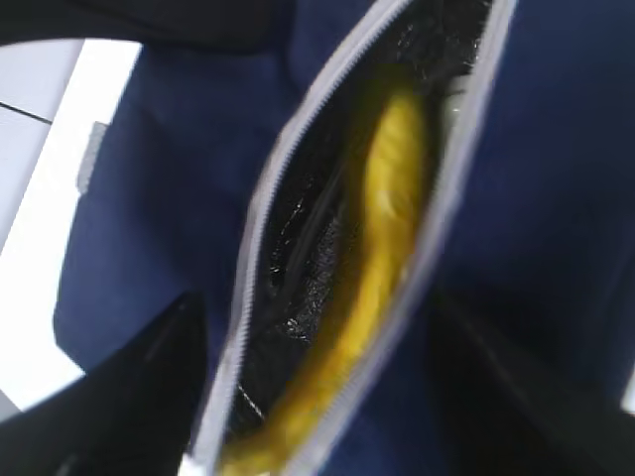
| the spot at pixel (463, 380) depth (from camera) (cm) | 9.2 |
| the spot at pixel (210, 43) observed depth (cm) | 13.2 |
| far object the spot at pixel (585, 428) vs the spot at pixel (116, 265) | spot at pixel (116, 265) |
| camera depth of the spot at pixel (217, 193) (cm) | 13.9 |
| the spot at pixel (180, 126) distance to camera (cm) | 13.7 |
